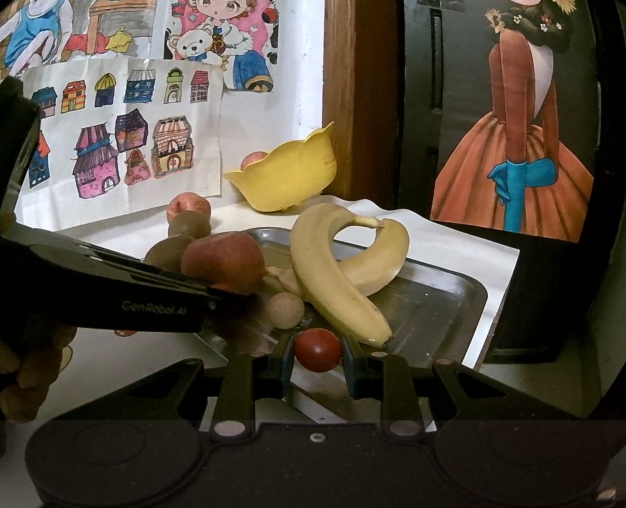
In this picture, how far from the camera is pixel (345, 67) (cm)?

53.8cm

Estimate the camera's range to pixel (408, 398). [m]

0.066m

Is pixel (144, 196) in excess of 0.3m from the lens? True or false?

true

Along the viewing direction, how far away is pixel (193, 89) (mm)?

438mm

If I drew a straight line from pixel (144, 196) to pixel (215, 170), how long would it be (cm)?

14.8cm

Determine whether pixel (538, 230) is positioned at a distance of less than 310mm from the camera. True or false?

false

